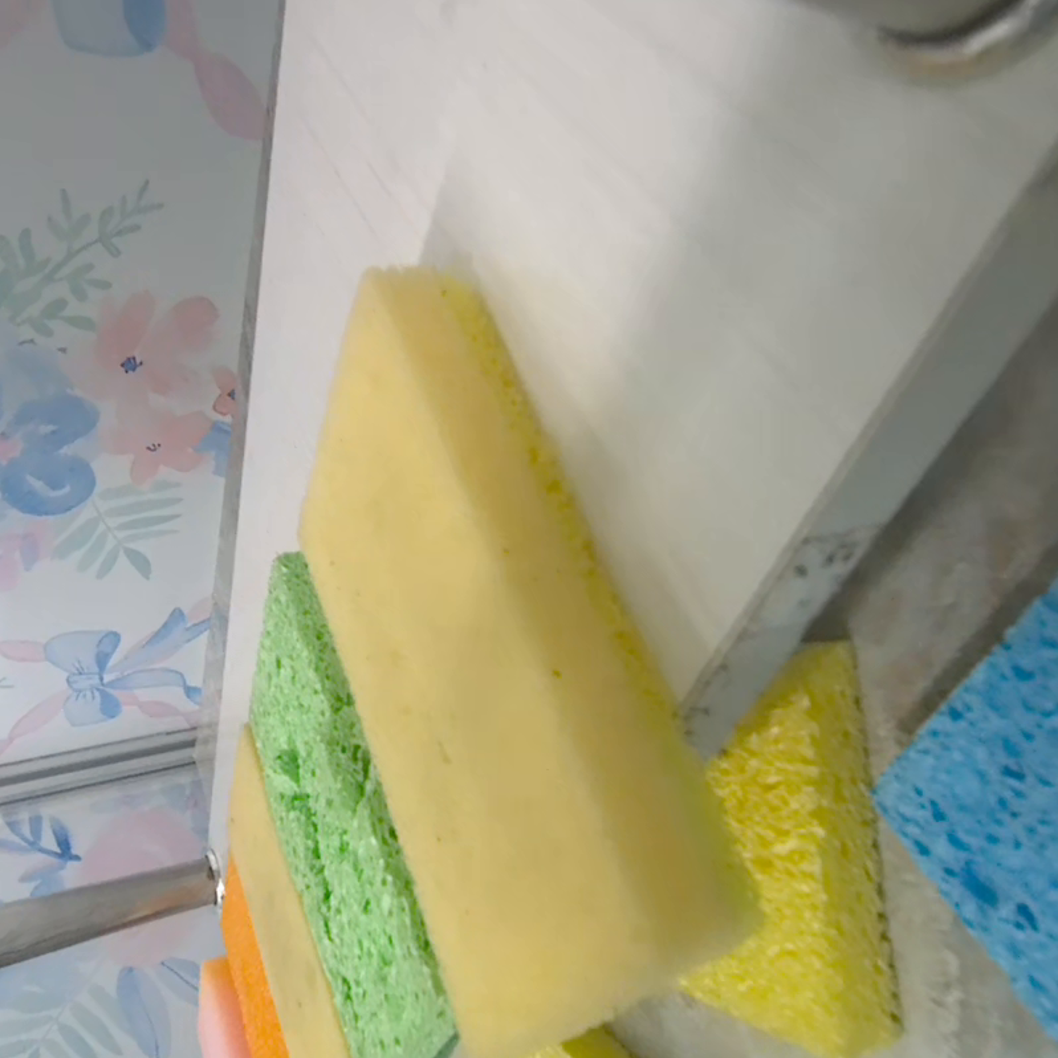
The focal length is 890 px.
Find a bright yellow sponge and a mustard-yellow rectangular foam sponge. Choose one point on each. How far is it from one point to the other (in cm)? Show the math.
Bright yellow sponge: at (804, 980), depth ≈ 18.2 cm
Mustard-yellow rectangular foam sponge: at (573, 865), depth ≈ 12.9 cm
Difference in the image plane ≈ 6.4 cm
Depth difference = 18.2 − 12.9 = 5.3 cm
Distance = √(difference in the image plane² + depth difference²) = √(6.4² + 5.3²) = 8.3 cm
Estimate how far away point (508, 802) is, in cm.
14.3
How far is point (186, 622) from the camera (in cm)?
78.2
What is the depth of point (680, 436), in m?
0.128
